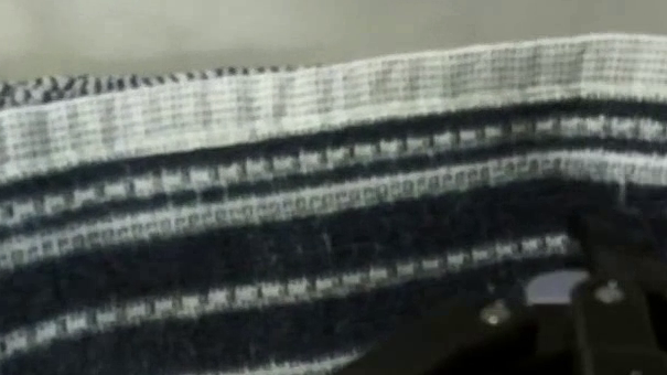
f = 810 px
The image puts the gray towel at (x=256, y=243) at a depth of 192 millimeters.
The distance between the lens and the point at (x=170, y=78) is 192 millimeters.
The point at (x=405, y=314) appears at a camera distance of 191 millimeters.
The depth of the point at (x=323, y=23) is 199 millimeters.
